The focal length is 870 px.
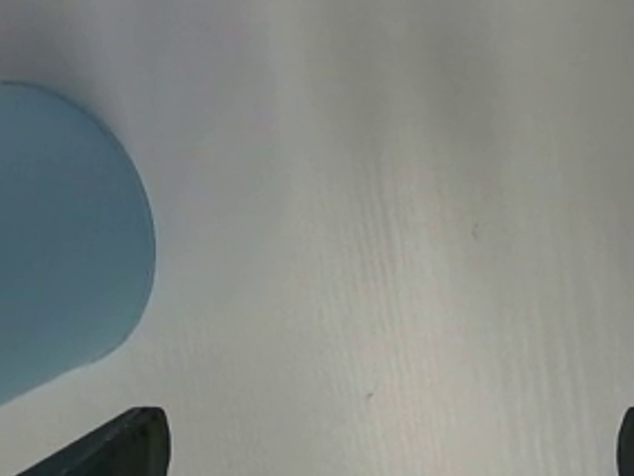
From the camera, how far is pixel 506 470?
0.270 m

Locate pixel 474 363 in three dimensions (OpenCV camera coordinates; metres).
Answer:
(0.049, 0.039, 0.268)

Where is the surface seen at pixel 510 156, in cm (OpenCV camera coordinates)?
(5.6, -2.3, 25.2)

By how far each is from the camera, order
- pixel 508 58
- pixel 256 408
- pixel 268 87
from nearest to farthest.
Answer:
pixel 508 58
pixel 268 87
pixel 256 408

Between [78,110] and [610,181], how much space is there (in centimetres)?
17.7

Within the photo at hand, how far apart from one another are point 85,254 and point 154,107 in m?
0.055

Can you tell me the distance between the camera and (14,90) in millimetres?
302

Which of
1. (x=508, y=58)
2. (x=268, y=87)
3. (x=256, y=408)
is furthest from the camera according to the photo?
(x=256, y=408)

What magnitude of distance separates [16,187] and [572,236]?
0.522ft

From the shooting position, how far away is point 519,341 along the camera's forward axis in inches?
10.26

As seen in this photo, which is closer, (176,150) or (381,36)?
(381,36)

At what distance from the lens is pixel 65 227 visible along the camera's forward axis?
0.881ft

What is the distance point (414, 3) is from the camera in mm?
255

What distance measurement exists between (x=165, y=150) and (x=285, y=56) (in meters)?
0.054

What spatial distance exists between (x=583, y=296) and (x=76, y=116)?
0.176 m

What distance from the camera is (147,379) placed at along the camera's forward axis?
321 millimetres

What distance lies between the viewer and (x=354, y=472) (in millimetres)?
293

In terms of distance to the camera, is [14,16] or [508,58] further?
[14,16]

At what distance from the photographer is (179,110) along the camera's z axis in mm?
293

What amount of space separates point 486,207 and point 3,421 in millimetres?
216

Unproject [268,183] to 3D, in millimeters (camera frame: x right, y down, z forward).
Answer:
(-15, -17, 285)

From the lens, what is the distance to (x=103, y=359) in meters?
0.327

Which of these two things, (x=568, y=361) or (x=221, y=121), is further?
(x=221, y=121)
